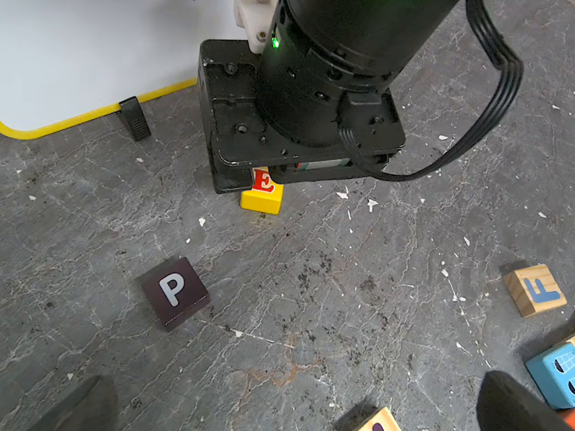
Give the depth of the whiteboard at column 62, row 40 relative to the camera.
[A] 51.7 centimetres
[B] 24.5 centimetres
[B] 24.5 centimetres
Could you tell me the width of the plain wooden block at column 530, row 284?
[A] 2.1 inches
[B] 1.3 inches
[B] 1.3 inches
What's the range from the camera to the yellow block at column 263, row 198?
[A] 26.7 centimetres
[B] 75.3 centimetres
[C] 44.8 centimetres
[A] 26.7 centimetres
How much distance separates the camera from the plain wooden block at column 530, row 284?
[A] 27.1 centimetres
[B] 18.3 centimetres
[A] 27.1 centimetres
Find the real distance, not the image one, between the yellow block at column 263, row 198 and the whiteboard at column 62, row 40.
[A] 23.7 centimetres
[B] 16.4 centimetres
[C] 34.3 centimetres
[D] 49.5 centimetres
[B] 16.4 centimetres
